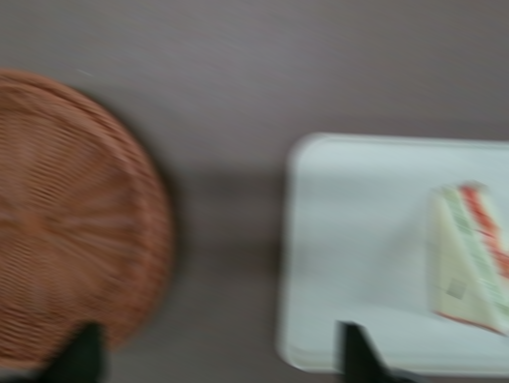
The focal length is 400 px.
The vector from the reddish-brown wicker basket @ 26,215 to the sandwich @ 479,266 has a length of 0.444 meters.
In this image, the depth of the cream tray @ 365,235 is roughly 0.427 meters.
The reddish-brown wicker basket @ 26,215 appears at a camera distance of 0.407 meters.
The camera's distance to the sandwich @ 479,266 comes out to 0.363 meters.
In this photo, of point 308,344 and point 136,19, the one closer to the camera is point 136,19.
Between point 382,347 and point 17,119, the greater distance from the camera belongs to point 382,347.
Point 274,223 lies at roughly 0.425 meters from the camera.
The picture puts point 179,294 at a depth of 0.442 meters.
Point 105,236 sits 0.412 meters from the camera.
